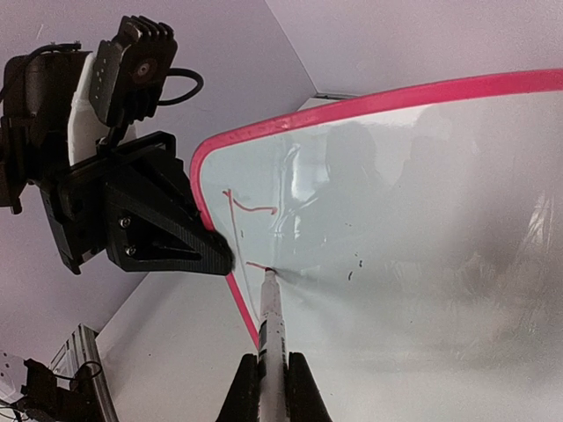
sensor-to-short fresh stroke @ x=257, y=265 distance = 14cm
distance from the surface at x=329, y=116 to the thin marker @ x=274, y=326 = 8cm
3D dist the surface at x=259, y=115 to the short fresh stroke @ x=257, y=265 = 54cm
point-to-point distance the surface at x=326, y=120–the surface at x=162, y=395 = 44cm
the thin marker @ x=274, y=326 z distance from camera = 11cm
